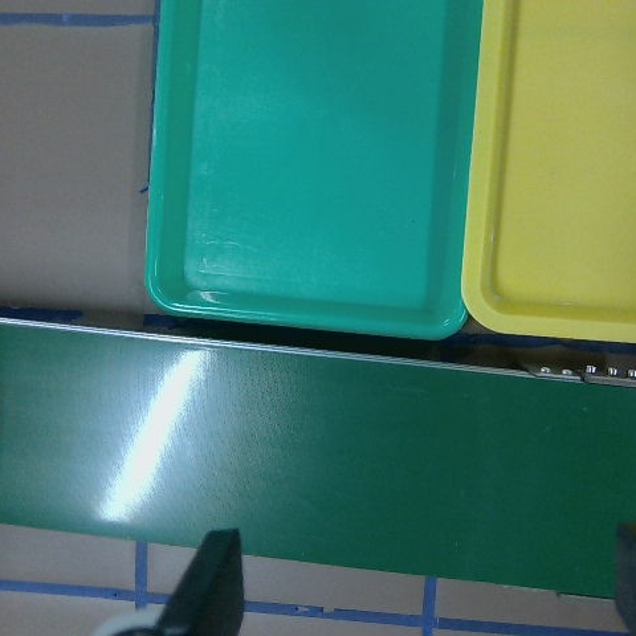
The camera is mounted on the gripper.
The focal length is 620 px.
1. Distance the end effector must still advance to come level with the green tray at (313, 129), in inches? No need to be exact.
about 14 in
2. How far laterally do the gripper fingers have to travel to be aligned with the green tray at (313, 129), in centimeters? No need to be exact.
left by 6 cm
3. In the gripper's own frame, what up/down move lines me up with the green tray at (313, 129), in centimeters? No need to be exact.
up by 17 cm
